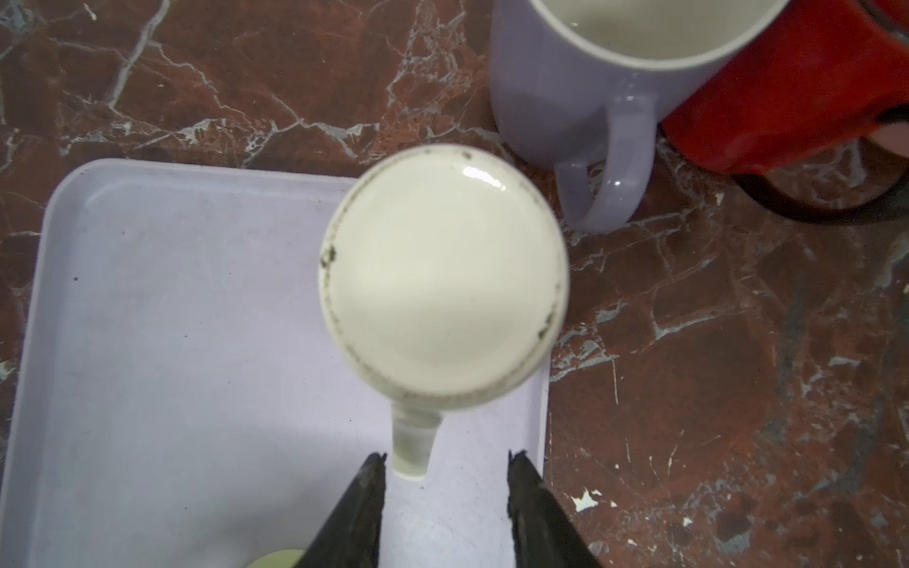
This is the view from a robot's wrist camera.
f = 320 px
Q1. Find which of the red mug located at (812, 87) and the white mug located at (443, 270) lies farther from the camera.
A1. The red mug is deeper.

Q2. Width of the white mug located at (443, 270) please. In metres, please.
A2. The white mug located at (443, 270): about 0.05 metres.

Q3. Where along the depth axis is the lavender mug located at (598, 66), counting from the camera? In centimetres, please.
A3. It's about 9 centimetres away.

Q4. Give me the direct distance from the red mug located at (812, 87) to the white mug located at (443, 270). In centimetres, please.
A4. ~14 centimetres

